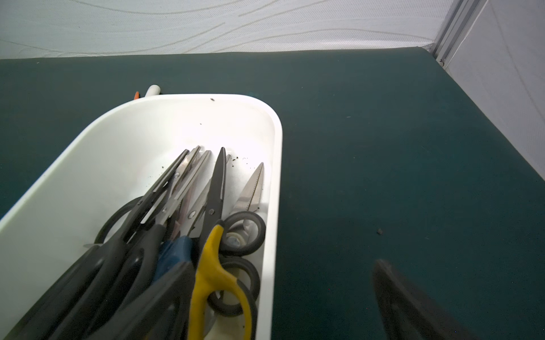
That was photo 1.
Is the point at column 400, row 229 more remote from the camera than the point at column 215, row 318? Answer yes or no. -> Yes
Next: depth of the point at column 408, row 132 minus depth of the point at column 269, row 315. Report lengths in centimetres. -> 16.0 centimeters
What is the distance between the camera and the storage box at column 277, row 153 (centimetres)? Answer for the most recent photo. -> 13.8 centimeters
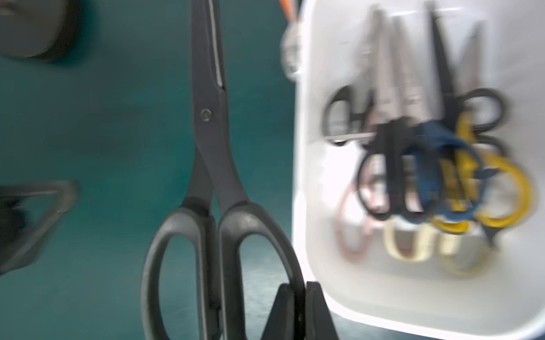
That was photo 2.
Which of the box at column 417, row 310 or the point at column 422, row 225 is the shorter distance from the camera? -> The box at column 417, row 310
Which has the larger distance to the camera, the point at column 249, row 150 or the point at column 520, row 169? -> The point at column 249, row 150
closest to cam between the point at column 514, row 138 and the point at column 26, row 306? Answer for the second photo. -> The point at column 514, row 138
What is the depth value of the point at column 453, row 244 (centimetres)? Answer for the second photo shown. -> 17.9 centimeters
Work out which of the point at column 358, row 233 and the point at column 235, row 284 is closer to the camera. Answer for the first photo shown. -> The point at column 235, row 284
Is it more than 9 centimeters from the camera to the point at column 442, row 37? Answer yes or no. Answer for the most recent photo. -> Yes
